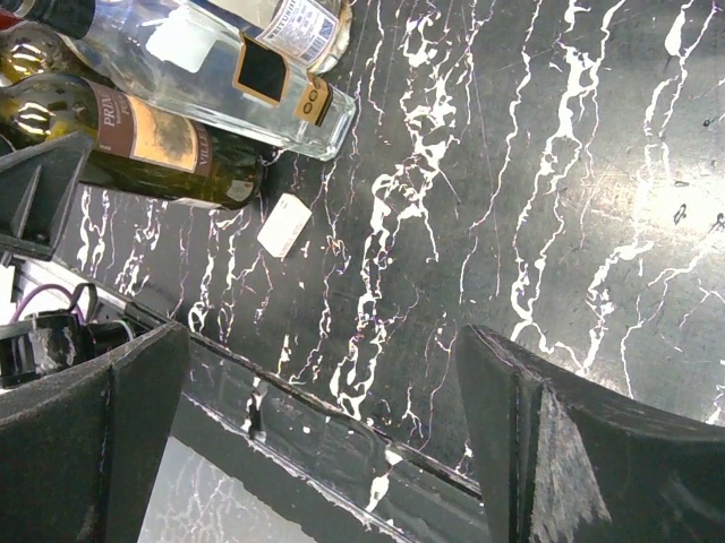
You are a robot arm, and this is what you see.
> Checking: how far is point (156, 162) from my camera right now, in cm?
37.1 cm
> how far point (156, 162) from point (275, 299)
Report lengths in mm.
177 mm
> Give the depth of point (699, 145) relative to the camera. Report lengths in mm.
310 mm
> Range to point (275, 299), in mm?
489 mm
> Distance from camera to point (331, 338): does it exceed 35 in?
No
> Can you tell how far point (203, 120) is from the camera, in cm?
34.2 cm
